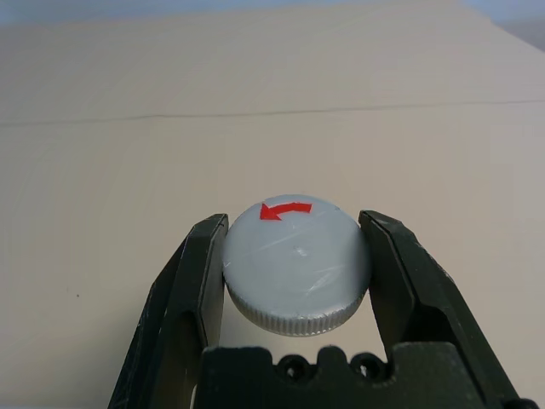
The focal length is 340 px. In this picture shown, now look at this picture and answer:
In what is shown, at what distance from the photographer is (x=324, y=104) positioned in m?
0.418

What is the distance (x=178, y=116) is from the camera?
1.407 ft

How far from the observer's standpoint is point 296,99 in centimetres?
43.5

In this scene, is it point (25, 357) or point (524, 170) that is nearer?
point (25, 357)

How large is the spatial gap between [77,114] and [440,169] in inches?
17.80

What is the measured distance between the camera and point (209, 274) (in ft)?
0.299

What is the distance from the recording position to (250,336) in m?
0.189

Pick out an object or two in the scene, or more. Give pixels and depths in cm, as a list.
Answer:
- grey cap (297,265): 10.6 cm

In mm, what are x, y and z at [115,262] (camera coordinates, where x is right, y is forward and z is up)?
(-112, 247, -44)

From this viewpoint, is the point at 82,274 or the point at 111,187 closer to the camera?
the point at 82,274

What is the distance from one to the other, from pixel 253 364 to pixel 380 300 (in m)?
0.057

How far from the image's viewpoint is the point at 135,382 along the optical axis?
0.064 m

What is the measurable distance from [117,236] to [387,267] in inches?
9.05

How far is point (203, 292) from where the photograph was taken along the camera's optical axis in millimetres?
84

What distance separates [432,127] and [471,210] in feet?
0.440

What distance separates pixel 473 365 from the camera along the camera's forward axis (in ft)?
0.215

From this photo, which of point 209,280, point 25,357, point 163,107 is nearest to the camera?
point 209,280

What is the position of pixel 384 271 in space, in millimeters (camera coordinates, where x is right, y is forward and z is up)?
(35, 102, -20)
